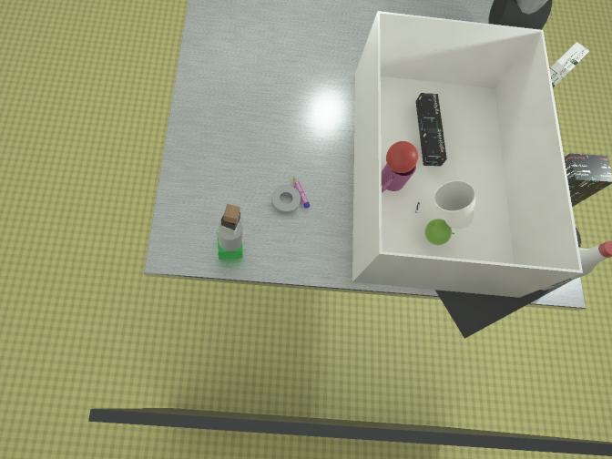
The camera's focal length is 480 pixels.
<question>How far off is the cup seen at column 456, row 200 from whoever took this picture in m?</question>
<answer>Looks like 1.136 m.</answer>
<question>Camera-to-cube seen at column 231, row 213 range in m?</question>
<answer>Its depth is about 0.904 m.</answer>
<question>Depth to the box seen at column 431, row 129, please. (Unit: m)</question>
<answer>Close to 1.255 m.</answer>
